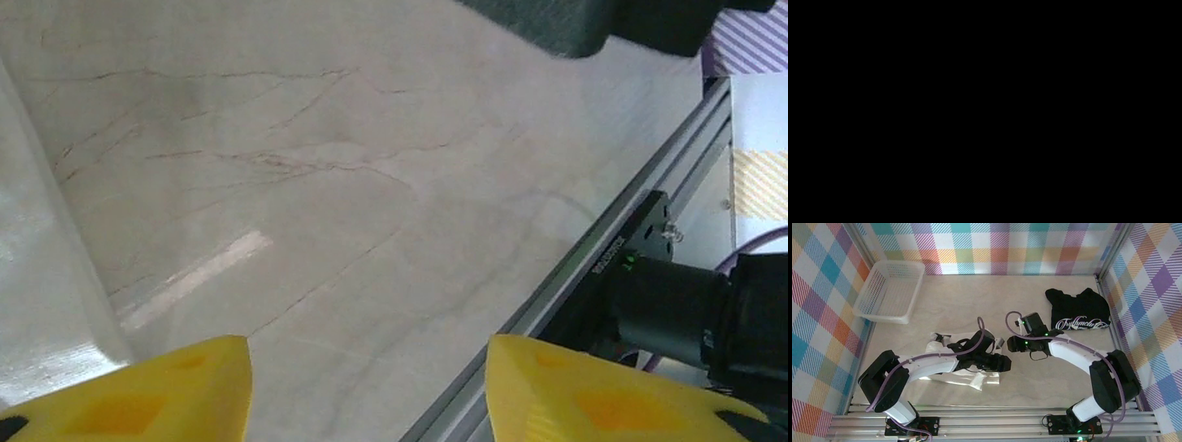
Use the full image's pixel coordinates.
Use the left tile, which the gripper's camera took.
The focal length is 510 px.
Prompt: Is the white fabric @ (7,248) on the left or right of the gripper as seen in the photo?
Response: left

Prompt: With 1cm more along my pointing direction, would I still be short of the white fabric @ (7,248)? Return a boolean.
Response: True

